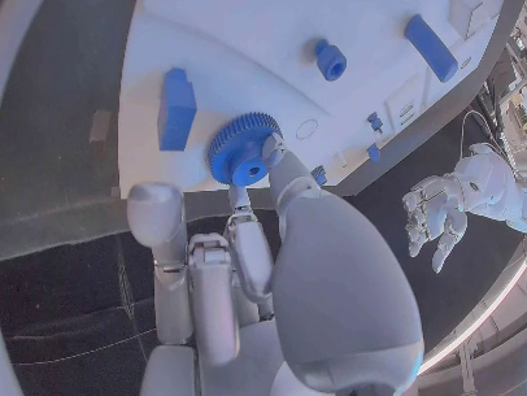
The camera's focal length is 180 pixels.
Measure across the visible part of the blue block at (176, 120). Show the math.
Physical size ~ 3.1 cm
Edge pixels: (173, 151), (182, 69)
Apparent size = sqrt((182 - 173)**2 + (151 - 69)**2) = 82 px
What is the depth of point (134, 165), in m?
0.088
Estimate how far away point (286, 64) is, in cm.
8.4
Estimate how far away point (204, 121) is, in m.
0.095
